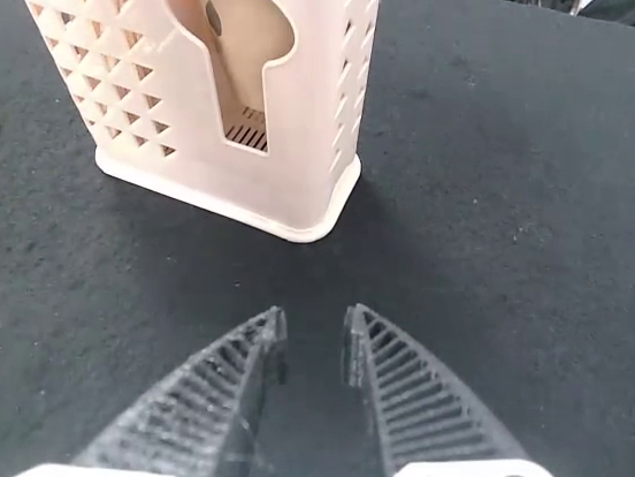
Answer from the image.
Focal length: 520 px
Camera distance of point (548, 330) in cm? Roughly is fine. Write numbers in words. twenty-three centimetres
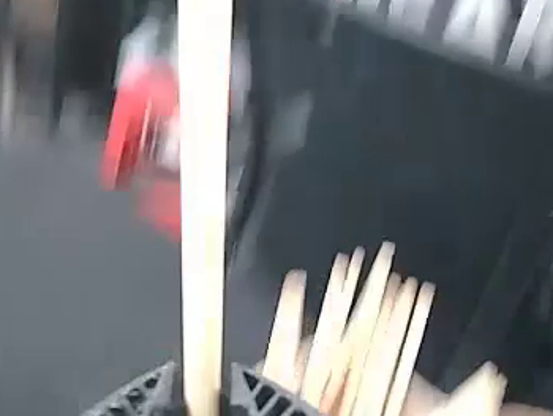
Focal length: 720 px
Camera distance of point (56, 304) in cm? Roughly is fine. Write numbers in words. fifty-two centimetres
